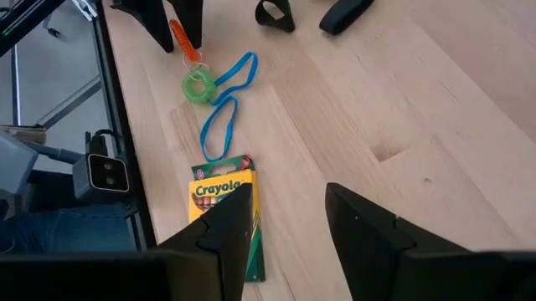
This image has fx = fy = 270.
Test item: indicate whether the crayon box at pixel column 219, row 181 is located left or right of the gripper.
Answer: Going by the photo, left.
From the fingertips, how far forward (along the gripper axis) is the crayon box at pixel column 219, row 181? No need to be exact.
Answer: 14 cm more.
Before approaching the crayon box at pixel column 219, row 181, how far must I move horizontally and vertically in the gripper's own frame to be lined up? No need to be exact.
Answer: Go 6 cm left and 7 cm down.
